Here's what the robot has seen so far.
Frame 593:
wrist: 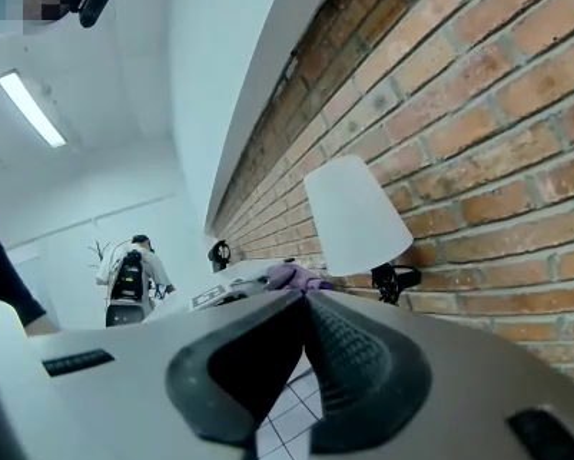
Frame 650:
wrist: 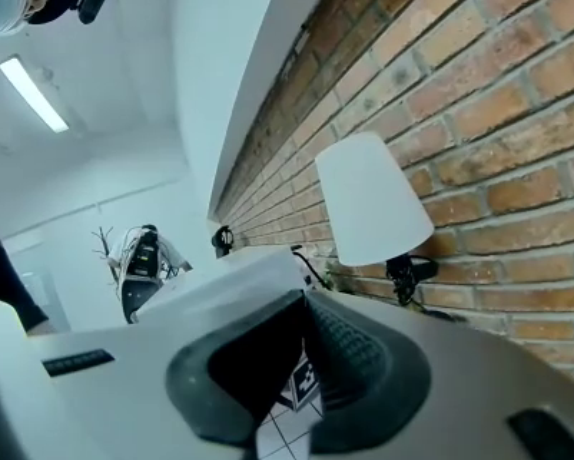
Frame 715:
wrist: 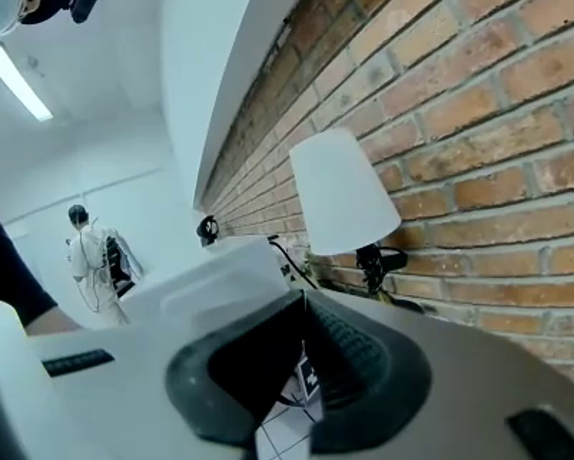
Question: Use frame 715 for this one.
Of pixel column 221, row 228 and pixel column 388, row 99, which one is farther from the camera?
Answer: Between pixel column 388, row 99 and pixel column 221, row 228, the greater distance from the camera belongs to pixel column 221, row 228.

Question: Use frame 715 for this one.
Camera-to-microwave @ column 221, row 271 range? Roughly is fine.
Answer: Measured from the camera, the microwave @ column 221, row 271 is 403 mm away.

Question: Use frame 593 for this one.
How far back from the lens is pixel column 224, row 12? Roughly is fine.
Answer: Relative to the camera, pixel column 224, row 12 sits at a depth of 392 mm.

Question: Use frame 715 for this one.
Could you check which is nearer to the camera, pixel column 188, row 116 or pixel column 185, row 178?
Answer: In the depth comparison of pixel column 188, row 116 and pixel column 185, row 178, the closer one is pixel column 188, row 116.

